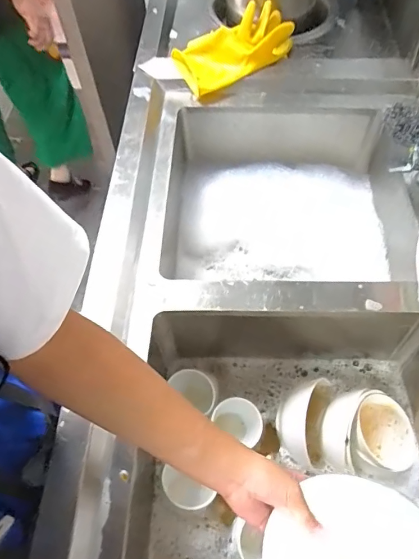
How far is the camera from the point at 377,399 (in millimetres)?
635

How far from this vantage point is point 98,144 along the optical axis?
1.61 metres

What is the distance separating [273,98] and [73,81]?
948mm

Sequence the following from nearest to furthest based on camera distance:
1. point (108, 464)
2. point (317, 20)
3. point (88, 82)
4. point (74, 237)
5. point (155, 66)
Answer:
point (74, 237), point (108, 464), point (155, 66), point (317, 20), point (88, 82)

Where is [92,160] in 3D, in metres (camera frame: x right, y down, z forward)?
(-0.427, -0.434, 1.649)

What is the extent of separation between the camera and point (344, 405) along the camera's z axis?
24.05 inches

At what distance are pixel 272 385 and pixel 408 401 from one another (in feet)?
0.73

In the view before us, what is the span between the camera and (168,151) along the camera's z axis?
28.66 inches

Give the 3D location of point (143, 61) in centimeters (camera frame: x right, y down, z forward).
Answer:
(-12.4, -42.2, 87.0)

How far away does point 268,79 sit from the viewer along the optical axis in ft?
2.72

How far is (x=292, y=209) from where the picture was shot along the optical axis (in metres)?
0.84

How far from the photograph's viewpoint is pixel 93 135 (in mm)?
1601

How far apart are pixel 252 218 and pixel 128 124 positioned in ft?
0.92

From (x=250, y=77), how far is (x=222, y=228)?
29.2cm

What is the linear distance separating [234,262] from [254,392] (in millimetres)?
256

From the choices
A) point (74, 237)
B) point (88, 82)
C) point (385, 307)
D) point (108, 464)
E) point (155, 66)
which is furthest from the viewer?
point (88, 82)

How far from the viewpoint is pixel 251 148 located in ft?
3.13

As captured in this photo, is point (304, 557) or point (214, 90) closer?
point (304, 557)

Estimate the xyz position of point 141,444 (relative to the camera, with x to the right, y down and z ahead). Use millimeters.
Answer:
(-62, 154, 382)

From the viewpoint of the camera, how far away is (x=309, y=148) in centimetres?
89.3

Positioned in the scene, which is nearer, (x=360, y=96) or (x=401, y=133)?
(x=401, y=133)

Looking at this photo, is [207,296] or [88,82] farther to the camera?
[88,82]

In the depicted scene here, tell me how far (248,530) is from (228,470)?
0.26 metres
